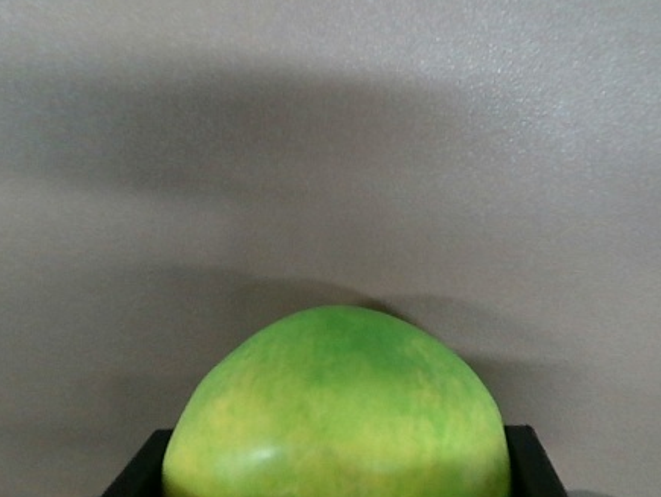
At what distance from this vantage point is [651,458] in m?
0.168

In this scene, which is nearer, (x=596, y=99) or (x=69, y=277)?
(x=596, y=99)

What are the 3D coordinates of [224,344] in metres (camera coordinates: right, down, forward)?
(-0.030, 0.027, 0.170)

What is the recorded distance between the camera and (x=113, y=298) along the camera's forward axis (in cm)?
16.9

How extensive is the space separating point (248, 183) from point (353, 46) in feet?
0.146

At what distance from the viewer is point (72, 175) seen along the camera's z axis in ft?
0.529

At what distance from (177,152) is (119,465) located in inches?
3.79

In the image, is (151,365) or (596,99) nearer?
(596,99)

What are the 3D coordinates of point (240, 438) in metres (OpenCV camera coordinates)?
(-0.017, 0.037, 0.118)

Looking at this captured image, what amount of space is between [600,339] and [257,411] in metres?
0.099

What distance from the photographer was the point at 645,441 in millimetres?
166

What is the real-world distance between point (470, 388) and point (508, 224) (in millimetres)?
47

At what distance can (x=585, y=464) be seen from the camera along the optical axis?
0.557ft

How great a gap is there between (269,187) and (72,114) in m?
0.054

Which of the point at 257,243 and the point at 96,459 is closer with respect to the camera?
the point at 257,243

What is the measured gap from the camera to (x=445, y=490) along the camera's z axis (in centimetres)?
11.5

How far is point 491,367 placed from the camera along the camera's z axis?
16.5 centimetres

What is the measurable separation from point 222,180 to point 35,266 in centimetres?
5.8

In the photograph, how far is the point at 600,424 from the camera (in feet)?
0.545

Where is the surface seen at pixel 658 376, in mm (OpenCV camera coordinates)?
(94, 37, 161)

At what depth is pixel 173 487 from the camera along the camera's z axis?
0.414 feet
